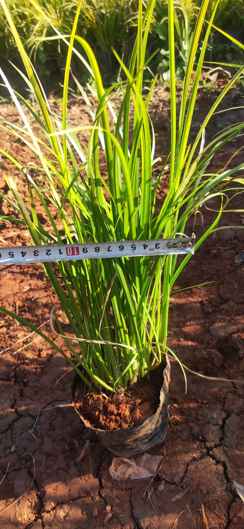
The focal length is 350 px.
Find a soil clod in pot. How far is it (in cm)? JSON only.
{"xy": [121, 404], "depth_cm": 32.5}
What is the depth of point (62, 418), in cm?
40.4
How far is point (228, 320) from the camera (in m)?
0.454
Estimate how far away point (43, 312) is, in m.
0.501
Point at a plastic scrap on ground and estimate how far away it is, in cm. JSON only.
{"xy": [134, 467], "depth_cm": 35.5}
